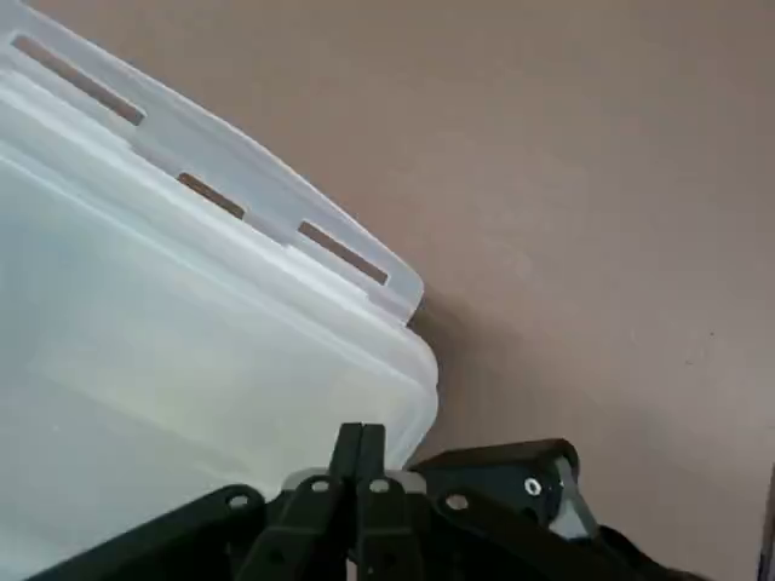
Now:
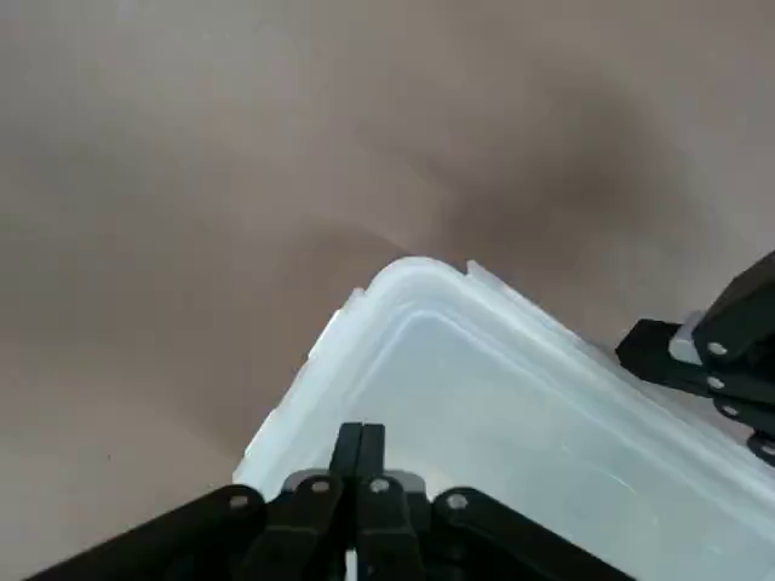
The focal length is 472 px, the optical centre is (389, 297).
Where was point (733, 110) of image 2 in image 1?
out of view
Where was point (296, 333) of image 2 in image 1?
out of view
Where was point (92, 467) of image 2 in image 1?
out of view
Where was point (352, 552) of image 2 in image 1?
moved
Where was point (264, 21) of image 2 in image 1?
out of view
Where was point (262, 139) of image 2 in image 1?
out of view
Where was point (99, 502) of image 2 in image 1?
out of view
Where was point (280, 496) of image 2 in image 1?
on the gripper
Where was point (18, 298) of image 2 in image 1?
out of view
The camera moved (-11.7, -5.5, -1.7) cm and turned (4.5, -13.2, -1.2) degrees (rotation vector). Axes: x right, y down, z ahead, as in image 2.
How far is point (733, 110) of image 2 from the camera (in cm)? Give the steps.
In image 1: out of view, so can't triangulate
Estimated depth ≈ 26.8 cm
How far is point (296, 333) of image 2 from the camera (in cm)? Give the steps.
In image 1: out of view, so can't triangulate
Estimated depth ≈ 29.3 cm
